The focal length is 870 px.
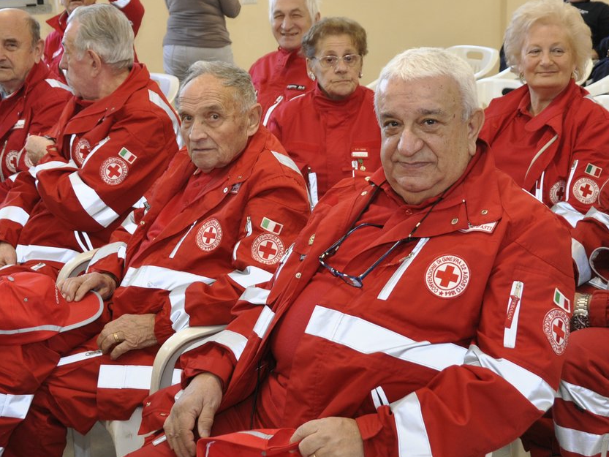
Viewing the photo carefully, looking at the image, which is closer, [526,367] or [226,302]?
[526,367]

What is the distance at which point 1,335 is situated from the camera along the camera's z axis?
222 centimetres

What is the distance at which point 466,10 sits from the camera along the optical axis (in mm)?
8334

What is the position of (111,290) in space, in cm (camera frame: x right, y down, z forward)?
(-55, 18, 250)

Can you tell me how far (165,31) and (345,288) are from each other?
17.4ft

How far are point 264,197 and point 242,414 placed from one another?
61cm

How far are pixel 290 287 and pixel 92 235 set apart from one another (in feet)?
3.79

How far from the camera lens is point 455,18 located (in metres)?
8.27

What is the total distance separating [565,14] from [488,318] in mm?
1594

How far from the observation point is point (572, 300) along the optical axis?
173cm

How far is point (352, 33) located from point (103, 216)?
1.26 meters

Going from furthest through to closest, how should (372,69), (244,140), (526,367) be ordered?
1. (372,69)
2. (244,140)
3. (526,367)

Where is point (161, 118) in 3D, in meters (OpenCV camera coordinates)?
(-0.46, -0.35, 2.80)

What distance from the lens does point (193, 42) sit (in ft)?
17.9

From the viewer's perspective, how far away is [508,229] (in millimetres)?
1722

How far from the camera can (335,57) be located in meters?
3.32

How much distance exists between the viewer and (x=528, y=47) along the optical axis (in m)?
2.82

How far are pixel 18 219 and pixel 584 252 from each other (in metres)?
1.79

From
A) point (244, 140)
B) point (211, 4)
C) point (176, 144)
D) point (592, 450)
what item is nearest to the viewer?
point (592, 450)

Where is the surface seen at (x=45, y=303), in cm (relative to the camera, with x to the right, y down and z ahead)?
(-68, 20, 229)

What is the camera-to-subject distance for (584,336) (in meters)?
2.08

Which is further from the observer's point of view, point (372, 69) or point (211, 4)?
point (372, 69)

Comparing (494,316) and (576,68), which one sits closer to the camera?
(494,316)
